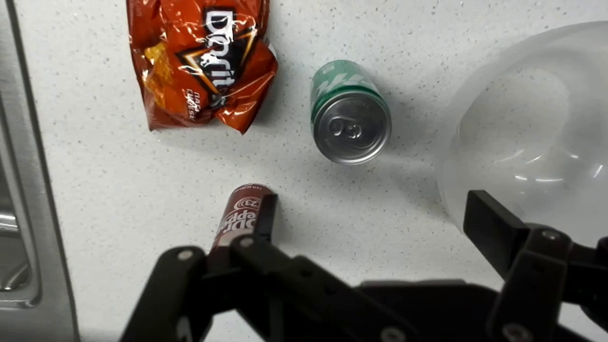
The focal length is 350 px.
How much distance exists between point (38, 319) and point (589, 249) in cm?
59.4

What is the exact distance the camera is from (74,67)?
0.32m

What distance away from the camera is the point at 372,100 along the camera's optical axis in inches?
8.83

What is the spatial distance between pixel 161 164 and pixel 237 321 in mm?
244

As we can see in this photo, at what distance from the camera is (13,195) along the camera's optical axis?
37.5cm

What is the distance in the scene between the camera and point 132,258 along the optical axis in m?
0.42

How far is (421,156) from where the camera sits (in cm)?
35.4

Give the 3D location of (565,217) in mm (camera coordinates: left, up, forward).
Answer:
(-260, -46, 351)

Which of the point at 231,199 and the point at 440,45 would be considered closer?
the point at 440,45

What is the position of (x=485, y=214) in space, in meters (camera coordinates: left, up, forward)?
(-0.074, -0.018, 0.144)

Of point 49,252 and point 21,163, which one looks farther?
point 49,252

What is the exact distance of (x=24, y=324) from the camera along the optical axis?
0.47 m

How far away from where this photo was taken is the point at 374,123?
0.755 feet

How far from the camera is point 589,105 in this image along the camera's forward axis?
0.33 meters

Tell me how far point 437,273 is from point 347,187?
0.17 meters

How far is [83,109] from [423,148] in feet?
1.10

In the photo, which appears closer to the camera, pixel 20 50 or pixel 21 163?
pixel 20 50
